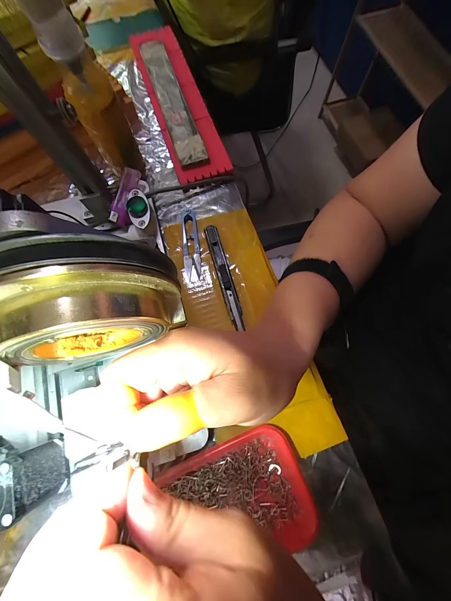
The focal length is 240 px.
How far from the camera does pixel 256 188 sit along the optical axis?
114.0cm

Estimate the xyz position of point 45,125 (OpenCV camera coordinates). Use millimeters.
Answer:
(-160, -157, 215)

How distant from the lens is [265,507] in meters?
0.241

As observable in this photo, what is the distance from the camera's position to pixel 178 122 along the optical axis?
37.5cm

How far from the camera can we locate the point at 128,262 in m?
0.122

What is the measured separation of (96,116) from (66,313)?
0.292 meters

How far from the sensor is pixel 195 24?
2.146ft

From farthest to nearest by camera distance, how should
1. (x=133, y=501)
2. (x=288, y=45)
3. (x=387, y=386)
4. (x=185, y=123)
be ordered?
(x=288, y=45)
(x=185, y=123)
(x=387, y=386)
(x=133, y=501)

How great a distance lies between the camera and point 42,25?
21.7 cm

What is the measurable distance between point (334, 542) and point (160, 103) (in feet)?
2.031

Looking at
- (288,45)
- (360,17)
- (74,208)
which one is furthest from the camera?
(360,17)

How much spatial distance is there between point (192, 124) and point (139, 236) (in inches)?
8.14

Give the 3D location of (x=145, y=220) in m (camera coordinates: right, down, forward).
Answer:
(-0.099, -0.099, 0.297)

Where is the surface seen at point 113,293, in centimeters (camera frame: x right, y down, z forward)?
(-5.8, -0.4, 12.4)

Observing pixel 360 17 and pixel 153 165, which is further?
pixel 360 17

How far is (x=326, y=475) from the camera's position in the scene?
25.3 cm

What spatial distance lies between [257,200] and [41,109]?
3.674 feet

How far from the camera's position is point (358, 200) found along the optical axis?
26.8 cm

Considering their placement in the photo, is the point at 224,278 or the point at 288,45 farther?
the point at 288,45

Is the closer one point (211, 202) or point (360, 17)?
point (211, 202)

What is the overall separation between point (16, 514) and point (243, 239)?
0.335m

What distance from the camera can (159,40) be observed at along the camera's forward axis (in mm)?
444

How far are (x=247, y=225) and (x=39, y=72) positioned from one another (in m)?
0.325
